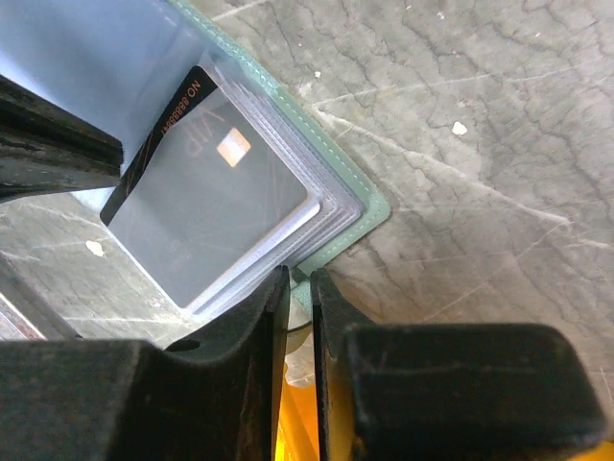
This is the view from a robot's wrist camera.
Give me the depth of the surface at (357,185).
131 mm
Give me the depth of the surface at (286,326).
152 mm
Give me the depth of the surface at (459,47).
107 mm
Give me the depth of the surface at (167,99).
128 mm
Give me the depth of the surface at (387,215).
137 mm
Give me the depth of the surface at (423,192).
129 mm
